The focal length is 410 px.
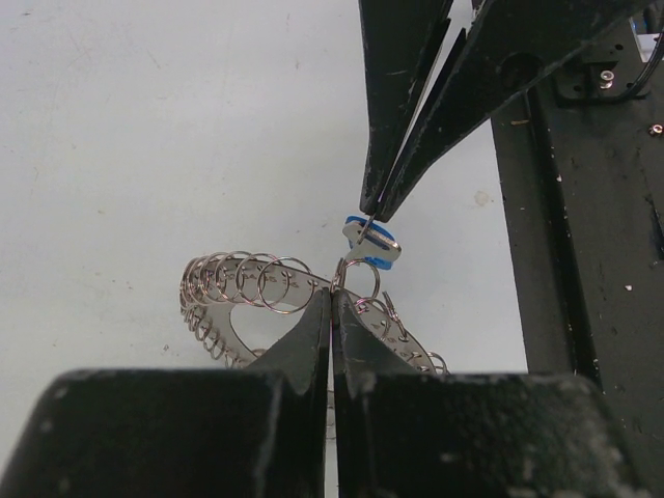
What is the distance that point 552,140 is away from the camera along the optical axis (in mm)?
315

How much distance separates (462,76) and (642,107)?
0.318 m

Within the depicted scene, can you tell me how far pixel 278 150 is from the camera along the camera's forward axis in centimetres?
33.6

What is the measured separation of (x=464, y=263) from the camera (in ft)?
0.951

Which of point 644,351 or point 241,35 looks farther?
point 241,35

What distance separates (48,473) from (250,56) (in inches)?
15.89

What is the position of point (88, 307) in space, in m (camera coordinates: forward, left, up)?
(0.306, 0.188, -0.042)

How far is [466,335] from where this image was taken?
10.70 inches

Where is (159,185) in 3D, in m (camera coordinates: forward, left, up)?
(0.337, 0.147, 0.056)

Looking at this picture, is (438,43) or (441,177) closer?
(438,43)

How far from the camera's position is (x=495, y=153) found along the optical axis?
0.319 meters

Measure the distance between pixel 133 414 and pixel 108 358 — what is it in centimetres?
30.4

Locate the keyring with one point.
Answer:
[241, 281]

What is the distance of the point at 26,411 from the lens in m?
0.284

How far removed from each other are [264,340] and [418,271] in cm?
12.0

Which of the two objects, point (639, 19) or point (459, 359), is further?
point (639, 19)

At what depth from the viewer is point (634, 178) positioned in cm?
29.5

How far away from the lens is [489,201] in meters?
0.305
